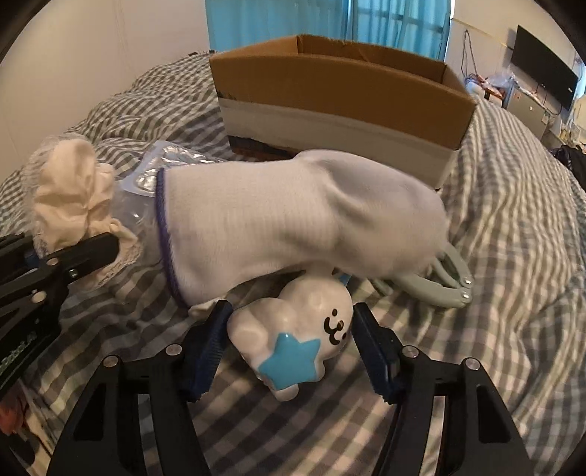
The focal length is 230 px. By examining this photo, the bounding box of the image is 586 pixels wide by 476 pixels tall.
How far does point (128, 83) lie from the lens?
42.2cm

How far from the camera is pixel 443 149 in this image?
0.420 ft

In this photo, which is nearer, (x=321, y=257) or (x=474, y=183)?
(x=321, y=257)

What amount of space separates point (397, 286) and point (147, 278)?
169mm

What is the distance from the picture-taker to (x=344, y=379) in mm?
103

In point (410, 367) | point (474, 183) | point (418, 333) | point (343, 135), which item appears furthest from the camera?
point (474, 183)

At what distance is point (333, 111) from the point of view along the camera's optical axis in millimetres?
145

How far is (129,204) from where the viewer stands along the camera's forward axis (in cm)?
10.9

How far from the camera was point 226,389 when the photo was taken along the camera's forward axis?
3.92 inches

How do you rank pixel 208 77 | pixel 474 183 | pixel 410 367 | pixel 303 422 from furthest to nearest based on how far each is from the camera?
pixel 208 77 → pixel 474 183 → pixel 303 422 → pixel 410 367

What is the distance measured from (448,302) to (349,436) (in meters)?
0.102

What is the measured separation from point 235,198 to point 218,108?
275 mm

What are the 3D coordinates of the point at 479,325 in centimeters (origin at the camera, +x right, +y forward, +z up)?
(11.9, 10.2, -5.4)

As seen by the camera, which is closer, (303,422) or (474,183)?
(303,422)

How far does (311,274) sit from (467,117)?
5.51 inches

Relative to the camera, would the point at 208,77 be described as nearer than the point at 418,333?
No

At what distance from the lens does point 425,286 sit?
5.12 inches

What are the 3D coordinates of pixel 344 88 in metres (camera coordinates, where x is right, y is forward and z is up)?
(0.034, 0.127, 0.100)

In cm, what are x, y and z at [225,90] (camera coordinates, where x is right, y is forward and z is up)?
(-5.9, 16.6, 12.9)

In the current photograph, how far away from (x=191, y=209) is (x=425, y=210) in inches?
3.33

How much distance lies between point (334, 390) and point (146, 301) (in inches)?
5.08

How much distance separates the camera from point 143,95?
351 millimetres

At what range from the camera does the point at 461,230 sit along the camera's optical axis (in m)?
0.152
